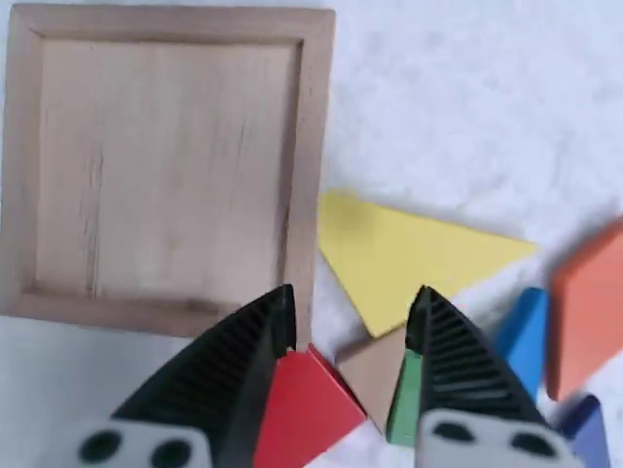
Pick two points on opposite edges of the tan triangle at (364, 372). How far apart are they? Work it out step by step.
True size: about 2.4 cm
Edges: (336, 366), (397, 380)
Size in pixels = sqrt((397 - 336)^2 + (380 - 366)^2) = 63 px
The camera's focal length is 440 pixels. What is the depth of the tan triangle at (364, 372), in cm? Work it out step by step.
Depth = focal length * true size / size in pixels = 440 * 2.4 / 63 = 16.8 cm
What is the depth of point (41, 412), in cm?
18.9
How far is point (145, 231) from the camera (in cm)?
17.5
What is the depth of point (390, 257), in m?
0.168
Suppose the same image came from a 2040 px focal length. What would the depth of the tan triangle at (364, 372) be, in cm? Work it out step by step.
Depth = focal length * true size / size in pixels = 2040 * 2.4 / 63 = 77.7 cm
